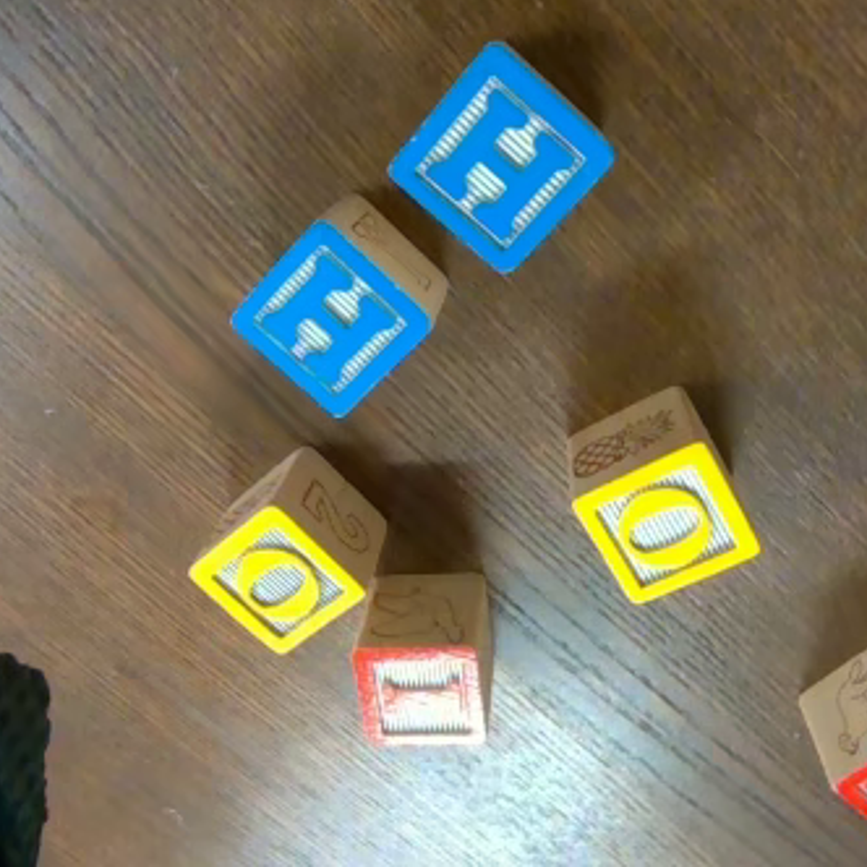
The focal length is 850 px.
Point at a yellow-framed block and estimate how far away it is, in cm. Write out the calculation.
Position in the image: (651, 502)
Edge pixels: (605, 556), (734, 494)
Apparent size = sqrt((734 - 605)^2 + (556 - 494)^2) = 143 px
Actual size: about 3.0 cm
Distance from the camera = focal length * actual size / apparent size = 850 * 3.0 / 143 = 17.8 cm
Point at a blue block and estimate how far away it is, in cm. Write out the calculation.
Position in the image: (325, 317)
Edge pixels: (274, 269), (389, 372)
Apparent size = sqrt((389 - 274)^2 + (372 - 269)^2) = 154 px
Actual size: about 3.0 cm
Distance from the camera = focal length * actual size / apparent size = 850 * 3.0 / 154 = 16.6 cm
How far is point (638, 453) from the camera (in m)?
0.179
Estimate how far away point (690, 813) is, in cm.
24.8
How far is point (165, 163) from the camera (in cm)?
18.9
